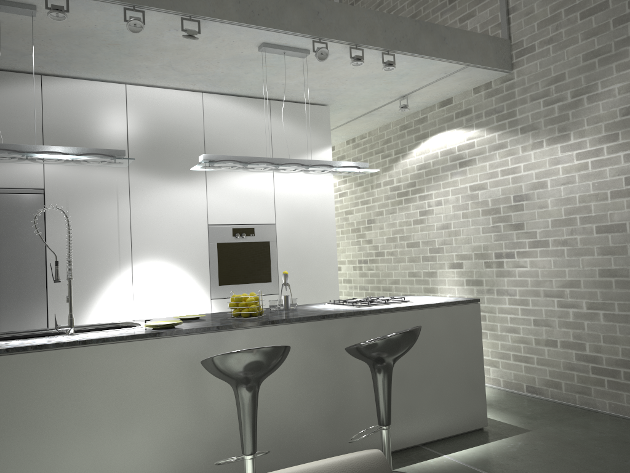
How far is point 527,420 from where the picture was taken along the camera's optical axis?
168 inches

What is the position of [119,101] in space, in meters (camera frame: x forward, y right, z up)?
(4.82, -1.72, 1.19)

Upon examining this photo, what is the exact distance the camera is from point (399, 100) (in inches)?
227

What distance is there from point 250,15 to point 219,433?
9.09ft

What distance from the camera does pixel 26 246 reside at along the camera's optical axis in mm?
4362

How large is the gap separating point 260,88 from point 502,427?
3627 millimetres

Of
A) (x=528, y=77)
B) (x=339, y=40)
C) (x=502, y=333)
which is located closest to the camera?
(x=339, y=40)

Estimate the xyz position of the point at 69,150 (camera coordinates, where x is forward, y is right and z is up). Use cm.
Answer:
(344, -154, 54)

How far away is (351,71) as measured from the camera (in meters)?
4.87

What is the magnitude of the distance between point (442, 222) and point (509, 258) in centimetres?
98

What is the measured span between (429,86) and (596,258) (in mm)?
2258

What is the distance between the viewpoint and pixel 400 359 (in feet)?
12.4

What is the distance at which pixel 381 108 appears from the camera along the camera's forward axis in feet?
20.0

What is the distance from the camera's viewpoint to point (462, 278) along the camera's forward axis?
225 inches

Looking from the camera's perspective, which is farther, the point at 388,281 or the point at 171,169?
the point at 388,281

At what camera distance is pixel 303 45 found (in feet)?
13.9

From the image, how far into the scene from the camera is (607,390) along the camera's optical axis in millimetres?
4332

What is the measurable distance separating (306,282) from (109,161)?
2588 millimetres

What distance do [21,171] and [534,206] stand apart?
4386 mm

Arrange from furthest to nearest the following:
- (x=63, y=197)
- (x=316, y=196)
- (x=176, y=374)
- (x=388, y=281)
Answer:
(x=388, y=281) > (x=316, y=196) > (x=63, y=197) > (x=176, y=374)

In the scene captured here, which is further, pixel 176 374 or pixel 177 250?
pixel 177 250

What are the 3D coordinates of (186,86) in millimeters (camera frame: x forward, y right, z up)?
(5055, -1188, 1388)

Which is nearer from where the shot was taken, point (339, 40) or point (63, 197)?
point (339, 40)
